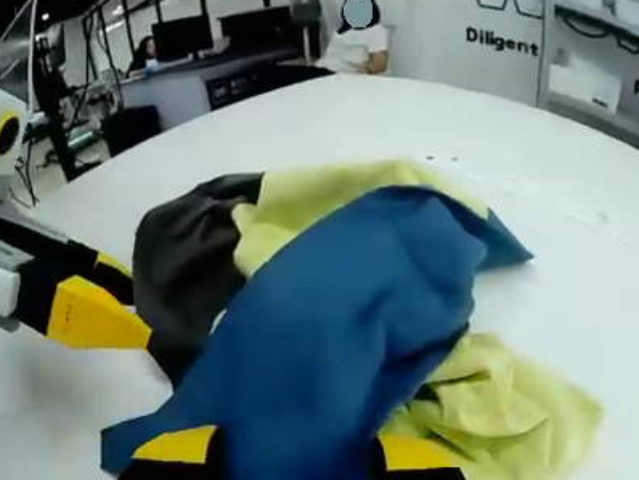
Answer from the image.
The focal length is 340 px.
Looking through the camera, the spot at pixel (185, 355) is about 159 millimeters away.
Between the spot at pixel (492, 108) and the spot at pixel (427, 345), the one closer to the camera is the spot at pixel (427, 345).
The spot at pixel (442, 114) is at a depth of 570 millimeters.
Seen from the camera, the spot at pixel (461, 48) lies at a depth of 2030 millimeters.
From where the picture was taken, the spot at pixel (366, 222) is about 159 millimeters away.
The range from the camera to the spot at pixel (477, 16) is 1827 millimeters.
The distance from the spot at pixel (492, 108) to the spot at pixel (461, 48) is 1874 millimeters.
